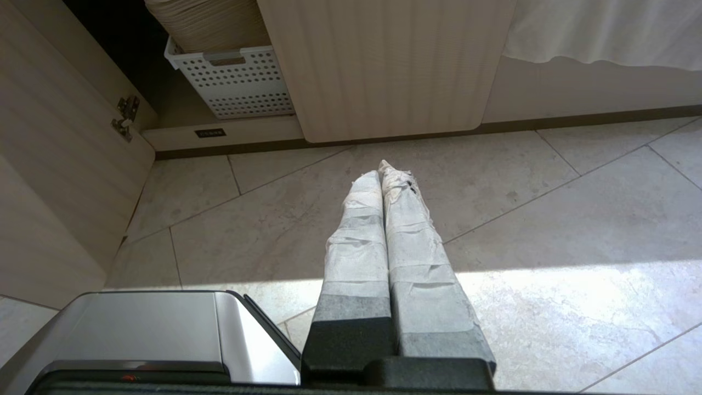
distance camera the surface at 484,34 617 millimetres
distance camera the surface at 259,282 762 millimetres
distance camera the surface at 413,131 846 millimetres
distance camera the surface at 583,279 689 millimetres
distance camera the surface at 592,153 828 millimetres
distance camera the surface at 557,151 839 millimetres
